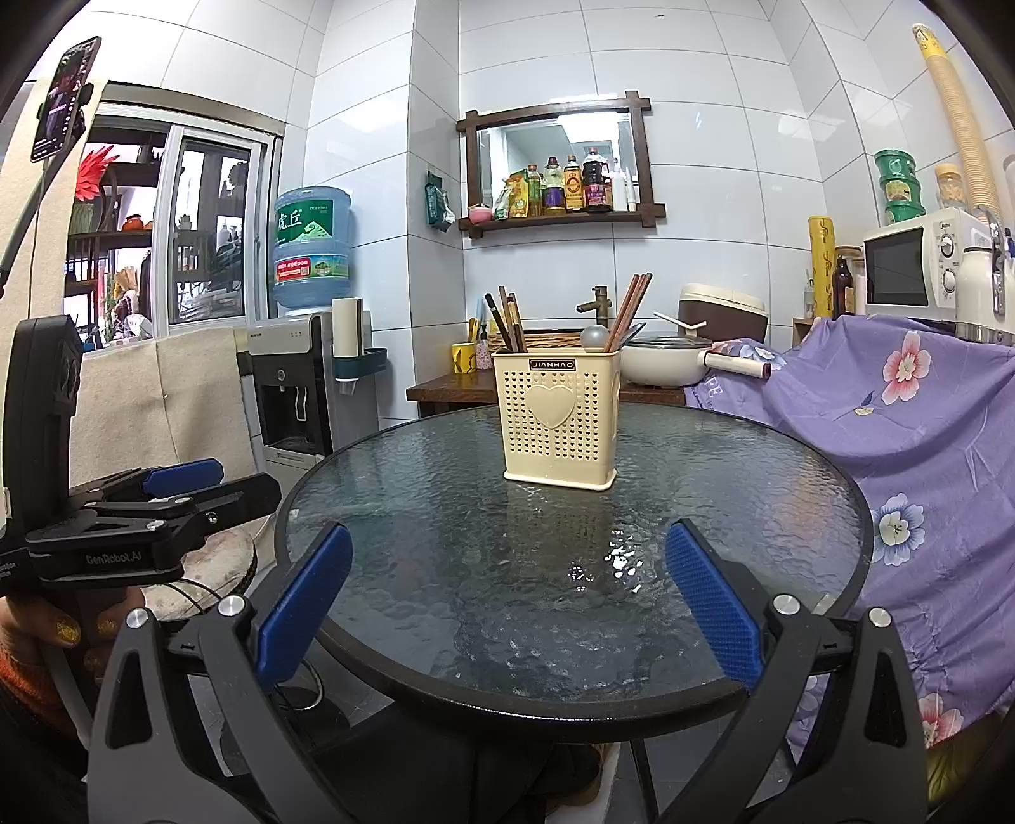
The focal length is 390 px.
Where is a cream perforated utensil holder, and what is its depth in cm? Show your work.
Location: (555, 396)
Opposite edges: (556, 348), (556, 484)
Size in the image = 484 - 348 = 136 px
Actual size ≈ 16.0 cm
Depth = focal length × actual size / size in the image = 390 × 16.0 / 136 = 45.9 cm
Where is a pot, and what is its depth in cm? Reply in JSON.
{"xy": [667, 362], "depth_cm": 92.0}
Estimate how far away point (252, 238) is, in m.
1.058
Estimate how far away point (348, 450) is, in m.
0.620
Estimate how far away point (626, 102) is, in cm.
109.0
